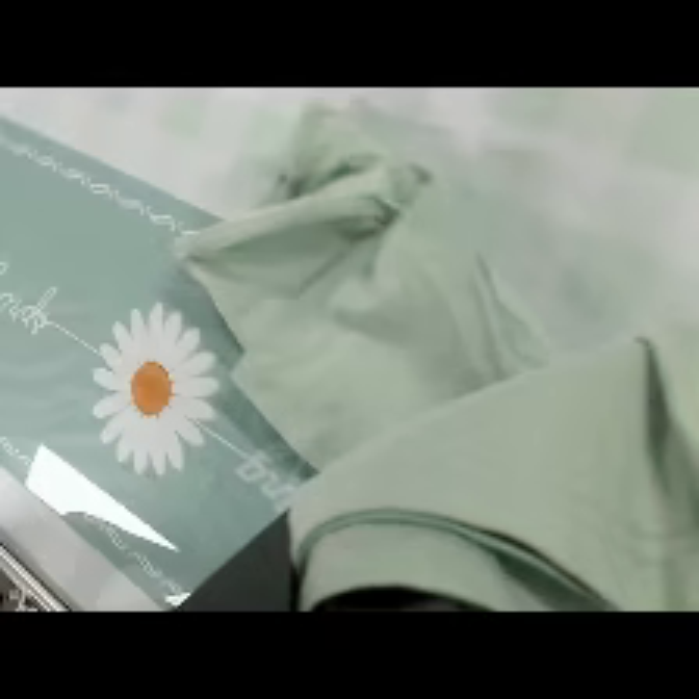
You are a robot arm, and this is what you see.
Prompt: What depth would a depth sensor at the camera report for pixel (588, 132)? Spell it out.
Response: Thirty-eight centimetres

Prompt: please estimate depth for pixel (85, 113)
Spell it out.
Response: Fifty-eight centimetres

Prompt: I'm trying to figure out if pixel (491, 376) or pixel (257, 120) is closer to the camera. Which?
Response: Pixel (491, 376)

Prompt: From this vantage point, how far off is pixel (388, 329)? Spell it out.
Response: Forty-three centimetres

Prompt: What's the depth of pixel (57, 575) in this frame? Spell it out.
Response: Fifty-one centimetres

